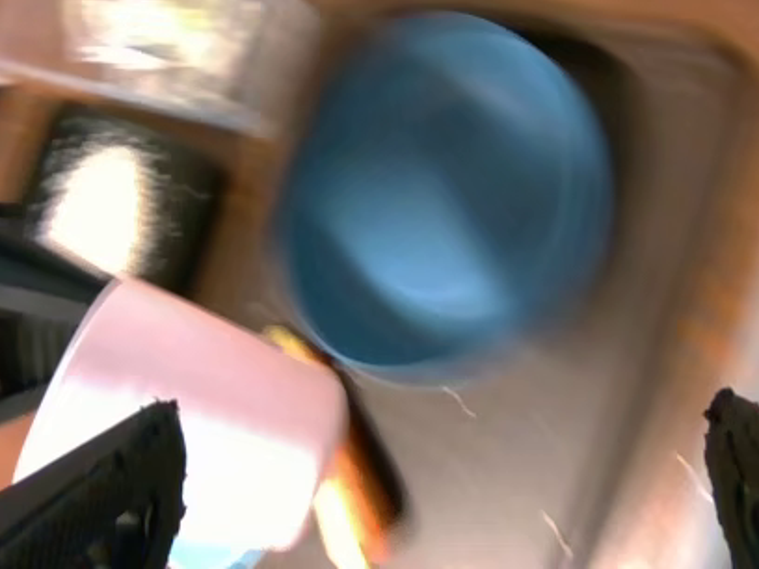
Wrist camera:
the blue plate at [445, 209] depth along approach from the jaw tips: 278 millimeters
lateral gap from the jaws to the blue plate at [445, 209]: right by 6 millimeters
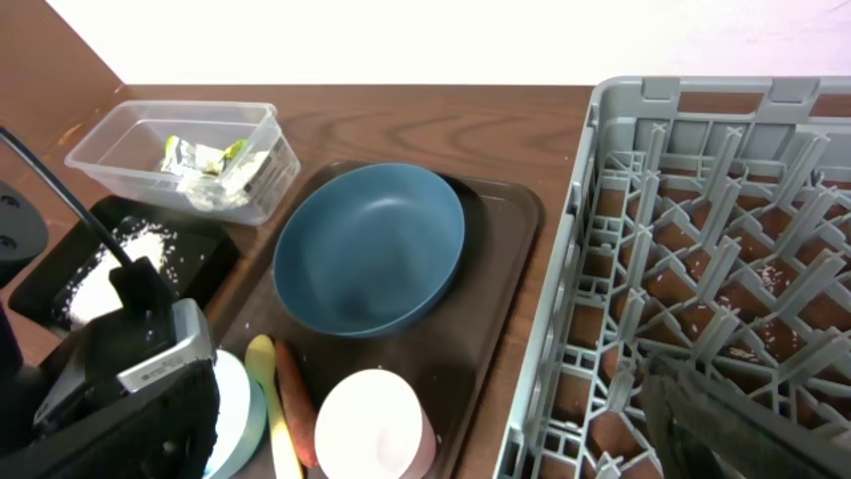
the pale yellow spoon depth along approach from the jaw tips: 280 millimeters
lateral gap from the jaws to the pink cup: left by 30 millimeters
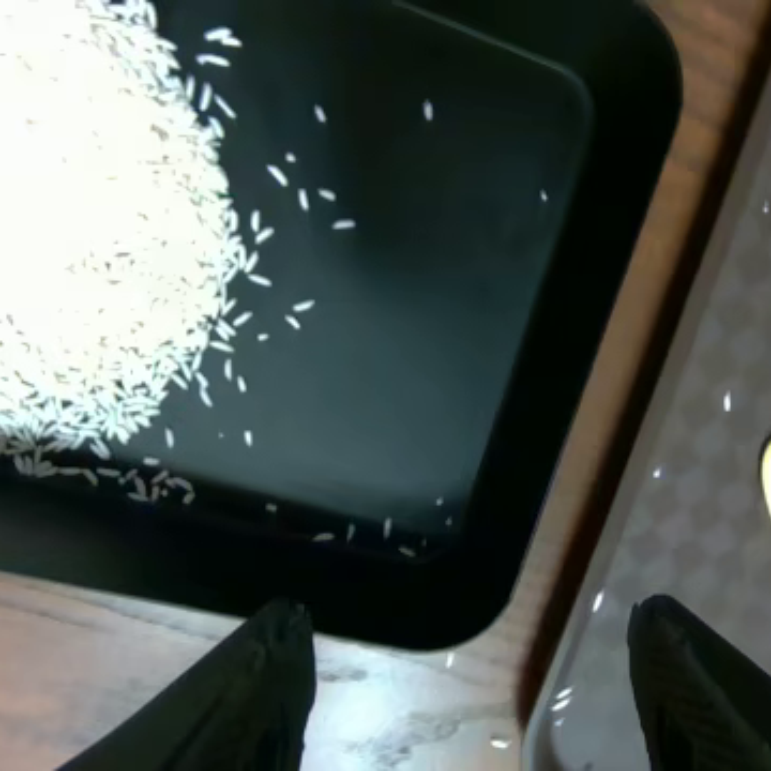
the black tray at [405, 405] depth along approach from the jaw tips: 128 millimeters
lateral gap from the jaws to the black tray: left by 19 millimeters
